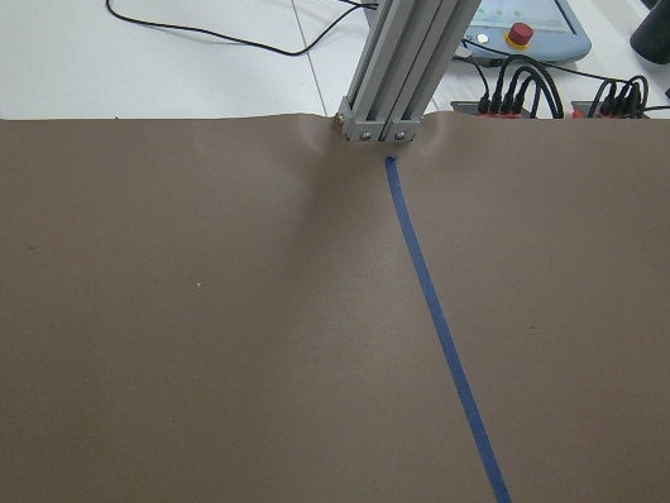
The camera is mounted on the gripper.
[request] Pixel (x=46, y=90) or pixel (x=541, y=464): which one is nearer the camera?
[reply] pixel (x=541, y=464)
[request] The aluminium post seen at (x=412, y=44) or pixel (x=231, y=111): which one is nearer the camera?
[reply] the aluminium post seen at (x=412, y=44)
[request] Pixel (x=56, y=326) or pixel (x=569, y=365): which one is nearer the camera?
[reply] pixel (x=56, y=326)
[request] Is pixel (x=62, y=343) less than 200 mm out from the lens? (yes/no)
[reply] no
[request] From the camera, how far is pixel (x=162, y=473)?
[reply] 336 mm
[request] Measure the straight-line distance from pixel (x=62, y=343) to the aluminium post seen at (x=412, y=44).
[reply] 315 mm
